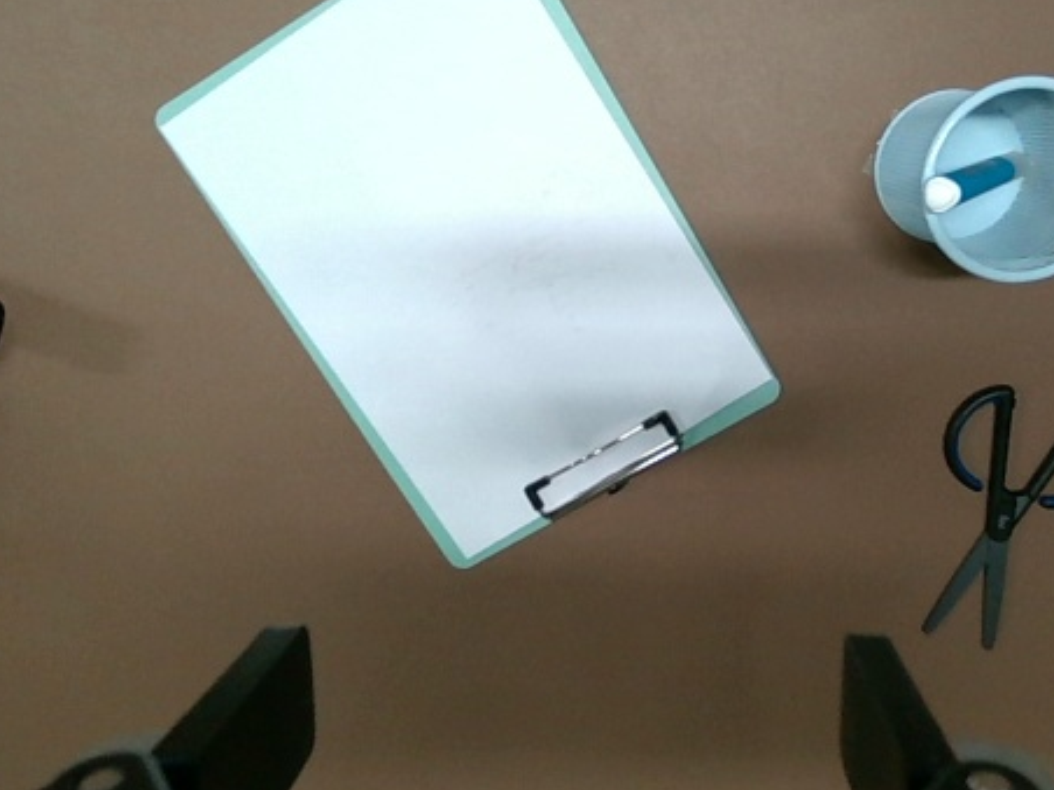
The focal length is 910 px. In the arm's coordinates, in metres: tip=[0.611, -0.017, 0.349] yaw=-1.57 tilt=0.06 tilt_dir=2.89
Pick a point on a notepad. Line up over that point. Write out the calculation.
Notepad: pixel (423, 166)
Spot straight below the gripper: (629, 324)
Gap right in the image ≈ -0.111 m
Gap up in the image ≈ 0.089 m
Image right, in the arm's axes = (cos(yaw), sin(yaw)) = (cos(-1.57), sin(-1.57)) = (0.001, -1.000)
Image up, in the arm's axes = (-sin(yaw), cos(yaw)) = (1.000, 0.001)
Move = gap right × image right + gap up × image up = -0.111 × (0.001, -1.000) + 0.089 × (1.000, 0.001) = (0.089, 0.111) m
Target = tip + move = (0.611, -0.017) + (0.089, 0.111) = (0.700, 0.094) m
Length of the move = √(0.089² + 0.111²) = 0.142 m
Already lined up (within 0.02 m)? 0.142 ≥ 0.02, so no
